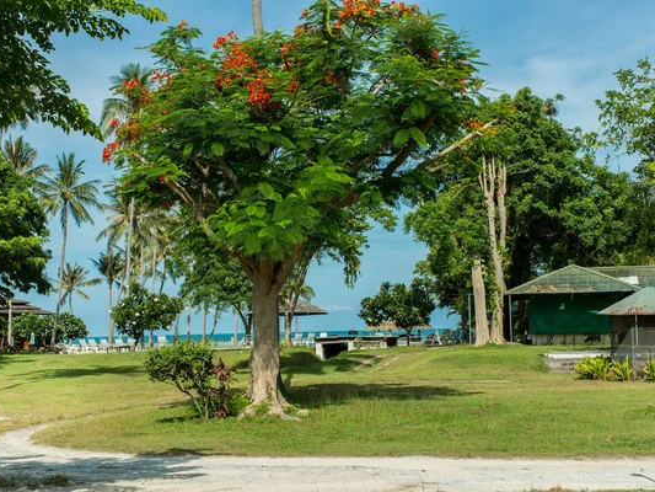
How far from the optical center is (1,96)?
8.17m

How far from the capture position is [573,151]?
150 ft

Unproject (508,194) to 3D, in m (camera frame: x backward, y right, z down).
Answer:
(-46.64, 10.91, -3.08)

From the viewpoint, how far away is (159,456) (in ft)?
39.4

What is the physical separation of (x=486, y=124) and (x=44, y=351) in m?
41.6

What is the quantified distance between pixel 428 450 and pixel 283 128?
307 inches

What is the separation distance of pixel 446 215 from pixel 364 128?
2602cm

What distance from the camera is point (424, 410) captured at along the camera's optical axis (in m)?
17.0

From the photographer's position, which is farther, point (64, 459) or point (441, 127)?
point (441, 127)

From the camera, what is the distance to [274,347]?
1781cm

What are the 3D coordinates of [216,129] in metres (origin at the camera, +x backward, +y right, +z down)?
(-15.70, -2.26, -2.38)

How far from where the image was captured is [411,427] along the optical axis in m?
14.7

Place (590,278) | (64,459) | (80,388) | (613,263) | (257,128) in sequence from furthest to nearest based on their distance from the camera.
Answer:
1. (613,263)
2. (590,278)
3. (80,388)
4. (257,128)
5. (64,459)

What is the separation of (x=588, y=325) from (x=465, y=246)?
7.54 m

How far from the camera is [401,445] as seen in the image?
41.2 ft

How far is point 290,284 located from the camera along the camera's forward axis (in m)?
43.5

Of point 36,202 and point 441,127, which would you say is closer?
point 441,127

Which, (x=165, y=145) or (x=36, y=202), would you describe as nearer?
(x=165, y=145)

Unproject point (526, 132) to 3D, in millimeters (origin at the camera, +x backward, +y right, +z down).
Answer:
(-45057, 11613, -6634)

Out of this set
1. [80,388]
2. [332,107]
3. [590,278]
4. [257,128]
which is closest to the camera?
[257,128]

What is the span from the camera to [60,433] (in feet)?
50.3

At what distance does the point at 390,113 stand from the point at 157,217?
42219mm

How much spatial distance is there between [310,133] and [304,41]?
2165 mm
